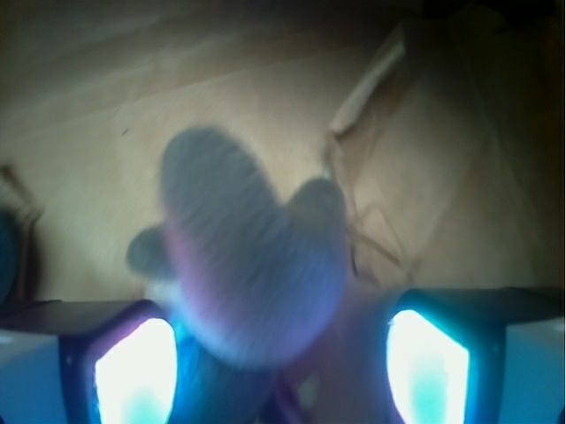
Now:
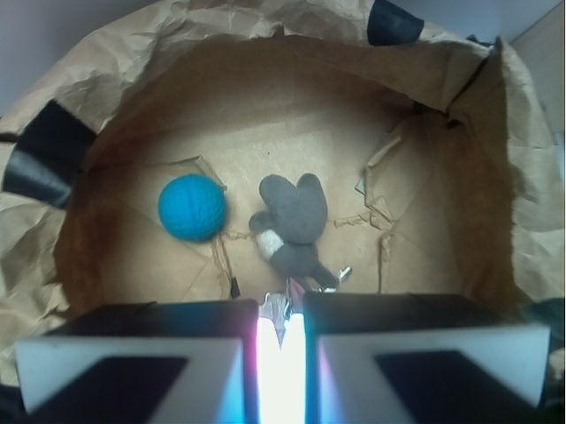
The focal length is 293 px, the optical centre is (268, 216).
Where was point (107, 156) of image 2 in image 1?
out of view
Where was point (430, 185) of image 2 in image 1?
[482, 172]
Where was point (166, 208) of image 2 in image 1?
out of view
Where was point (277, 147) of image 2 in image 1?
[140, 119]
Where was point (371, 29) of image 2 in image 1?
moved
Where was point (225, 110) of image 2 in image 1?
[32, 57]
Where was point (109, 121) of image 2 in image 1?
out of view
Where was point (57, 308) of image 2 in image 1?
out of view
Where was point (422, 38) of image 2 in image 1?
out of view
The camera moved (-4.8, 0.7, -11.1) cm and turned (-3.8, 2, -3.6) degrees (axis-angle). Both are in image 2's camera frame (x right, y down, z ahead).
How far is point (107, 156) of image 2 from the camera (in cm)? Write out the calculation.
Match in image 1: out of view, so can't triangulate
Estimated depth ≈ 19.4 cm
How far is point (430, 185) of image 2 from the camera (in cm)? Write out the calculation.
Match in image 1: (482, 172)
Lens distortion: too large to triangulate
Estimated depth ≈ 19.8 cm
